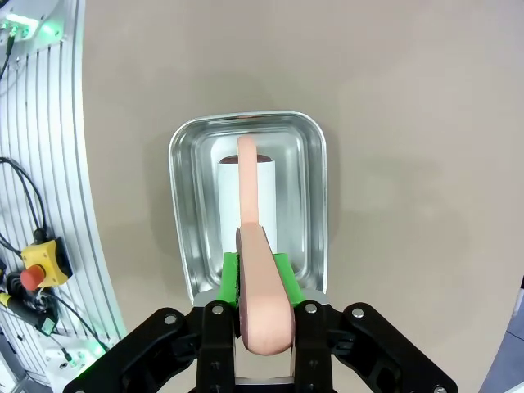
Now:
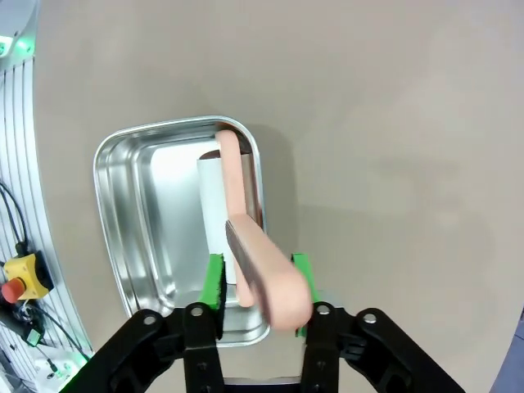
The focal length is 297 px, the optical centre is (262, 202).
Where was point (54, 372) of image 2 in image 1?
[68, 361]
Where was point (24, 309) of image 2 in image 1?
[39, 298]
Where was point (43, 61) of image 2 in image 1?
[93, 45]
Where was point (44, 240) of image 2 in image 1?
[66, 226]
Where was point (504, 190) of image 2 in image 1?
[506, 187]
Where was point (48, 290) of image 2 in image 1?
[68, 277]
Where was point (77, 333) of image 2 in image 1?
[93, 321]
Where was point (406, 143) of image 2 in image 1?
[431, 145]
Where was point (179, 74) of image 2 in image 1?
[242, 71]
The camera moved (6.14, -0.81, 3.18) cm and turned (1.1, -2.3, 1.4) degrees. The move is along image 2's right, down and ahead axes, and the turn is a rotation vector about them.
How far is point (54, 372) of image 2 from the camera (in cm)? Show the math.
Match in image 1: (68, 361)
Lens distortion: too large to triangulate
Depth by eye ≈ 44.7 cm
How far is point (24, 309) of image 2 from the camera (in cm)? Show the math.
Match in image 1: (39, 298)
Lens distortion: too large to triangulate
Depth by eye ≈ 44.3 cm
